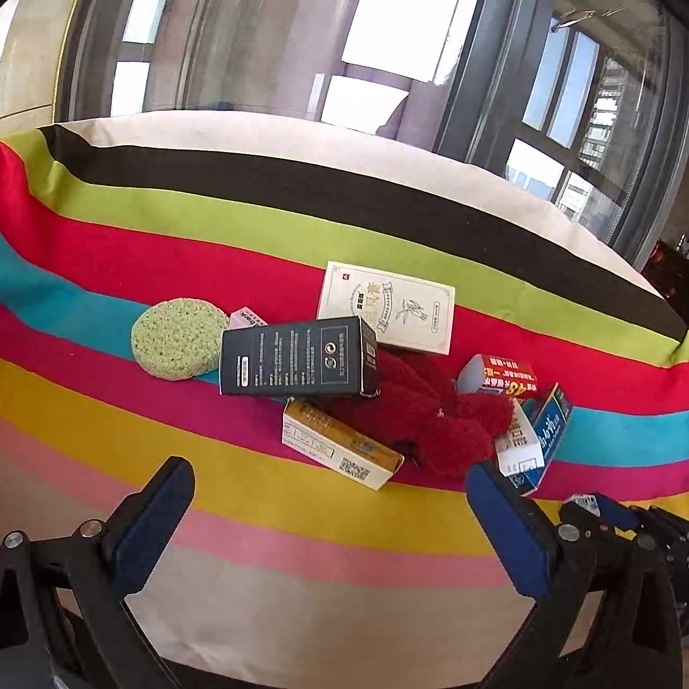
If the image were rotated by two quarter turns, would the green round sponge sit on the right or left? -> Right.
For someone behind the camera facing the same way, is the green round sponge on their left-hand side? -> Yes.
